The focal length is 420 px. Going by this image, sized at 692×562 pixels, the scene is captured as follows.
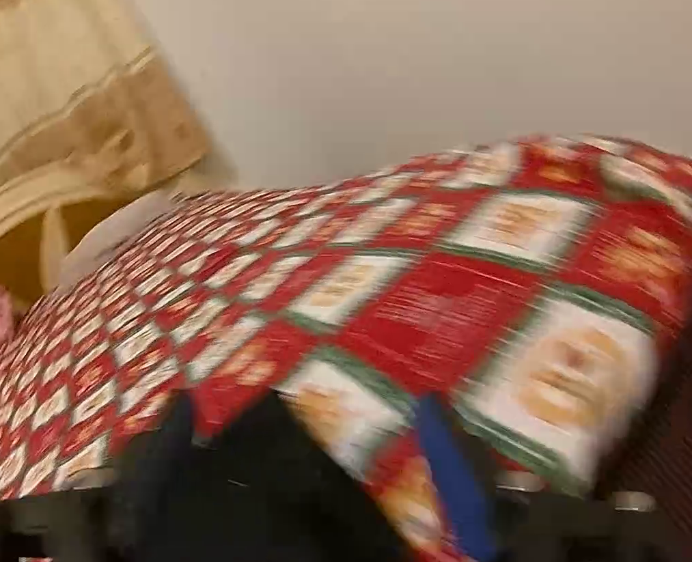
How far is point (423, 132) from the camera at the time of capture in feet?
4.070

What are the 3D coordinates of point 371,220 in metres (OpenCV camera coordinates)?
(0.028, -0.063, 0.438)

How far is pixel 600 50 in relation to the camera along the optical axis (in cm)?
69.6

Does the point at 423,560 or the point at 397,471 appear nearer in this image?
the point at 423,560

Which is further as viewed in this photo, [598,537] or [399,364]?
[399,364]

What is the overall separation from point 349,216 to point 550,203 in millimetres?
290

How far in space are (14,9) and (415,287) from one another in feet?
7.483

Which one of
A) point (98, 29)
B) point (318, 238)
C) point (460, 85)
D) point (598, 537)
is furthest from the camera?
point (98, 29)

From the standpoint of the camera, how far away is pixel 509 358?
0.593 ft

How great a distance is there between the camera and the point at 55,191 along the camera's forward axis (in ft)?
4.936

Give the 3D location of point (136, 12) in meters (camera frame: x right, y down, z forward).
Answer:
(-0.999, -1.348, 1.582)

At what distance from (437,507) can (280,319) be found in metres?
0.225

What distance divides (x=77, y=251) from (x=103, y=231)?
0.464ft

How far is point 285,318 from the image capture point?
1.089 ft

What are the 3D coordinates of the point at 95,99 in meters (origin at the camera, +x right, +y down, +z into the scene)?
(-1.124, -0.843, 1.540)

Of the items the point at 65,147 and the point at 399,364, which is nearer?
the point at 399,364

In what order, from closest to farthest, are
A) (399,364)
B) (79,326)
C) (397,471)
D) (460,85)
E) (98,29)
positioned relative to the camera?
(397,471), (399,364), (79,326), (460,85), (98,29)

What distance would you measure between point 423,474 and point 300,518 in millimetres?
51

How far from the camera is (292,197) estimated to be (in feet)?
3.002

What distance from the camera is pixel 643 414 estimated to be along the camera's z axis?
142 mm

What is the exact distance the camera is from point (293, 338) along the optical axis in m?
0.287

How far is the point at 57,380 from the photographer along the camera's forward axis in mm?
619

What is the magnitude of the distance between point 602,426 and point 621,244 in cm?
11.7
